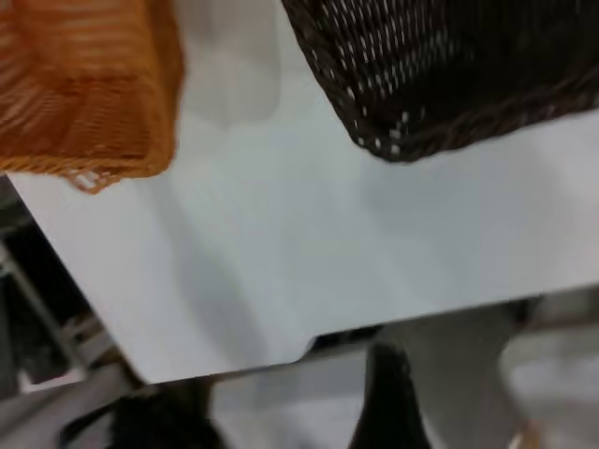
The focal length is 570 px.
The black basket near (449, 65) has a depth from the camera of 34.8 centimeters.
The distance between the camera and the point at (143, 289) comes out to 82.3 centimeters.
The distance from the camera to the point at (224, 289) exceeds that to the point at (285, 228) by 12.6 centimeters.
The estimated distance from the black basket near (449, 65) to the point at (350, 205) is 16.1 centimeters.
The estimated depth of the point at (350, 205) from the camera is 48.1 centimeters.
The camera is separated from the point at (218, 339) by 74.4 centimeters.
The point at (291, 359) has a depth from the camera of 65.1 centimeters.
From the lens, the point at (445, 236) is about 43.3 centimeters away.
